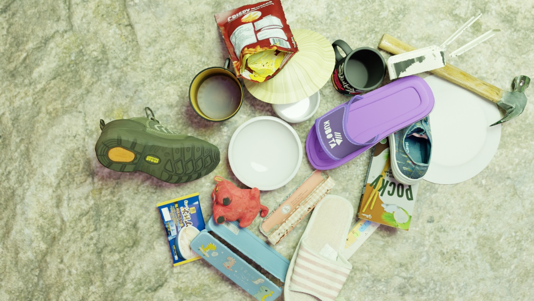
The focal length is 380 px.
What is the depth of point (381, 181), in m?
0.779
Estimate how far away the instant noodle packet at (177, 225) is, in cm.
79.1
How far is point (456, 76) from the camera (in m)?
0.788
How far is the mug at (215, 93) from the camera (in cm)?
75.0
